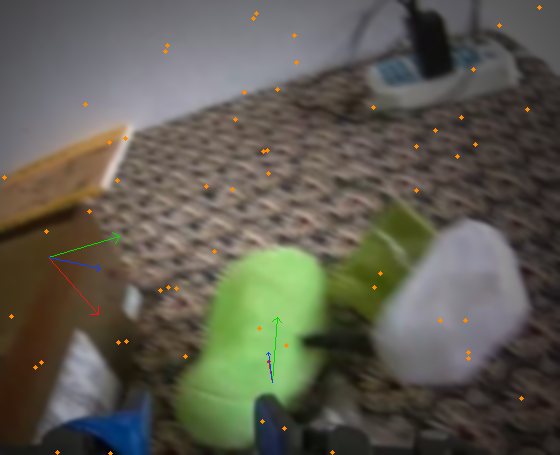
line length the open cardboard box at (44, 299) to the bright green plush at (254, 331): 132 millimetres
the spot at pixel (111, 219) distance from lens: 569 millimetres
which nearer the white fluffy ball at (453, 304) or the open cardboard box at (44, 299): The white fluffy ball
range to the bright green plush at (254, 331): 270 millimetres
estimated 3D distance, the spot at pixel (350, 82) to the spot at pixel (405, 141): 187 millimetres
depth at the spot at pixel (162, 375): 350 millimetres
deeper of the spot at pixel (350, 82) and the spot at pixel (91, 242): The spot at pixel (350, 82)
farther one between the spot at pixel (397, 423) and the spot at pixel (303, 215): The spot at pixel (303, 215)
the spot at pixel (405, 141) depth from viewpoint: 501 millimetres
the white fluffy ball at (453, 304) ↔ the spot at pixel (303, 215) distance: 225 millimetres
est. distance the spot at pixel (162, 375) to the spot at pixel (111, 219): 272 millimetres
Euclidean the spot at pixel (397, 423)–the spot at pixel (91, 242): 245 millimetres
